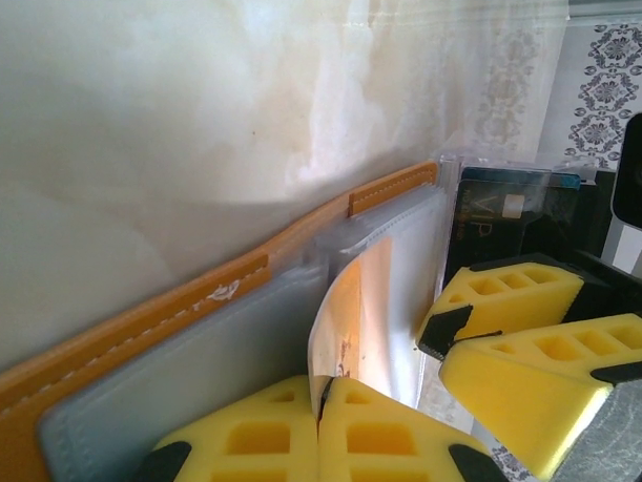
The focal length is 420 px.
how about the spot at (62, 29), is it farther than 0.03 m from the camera Yes.
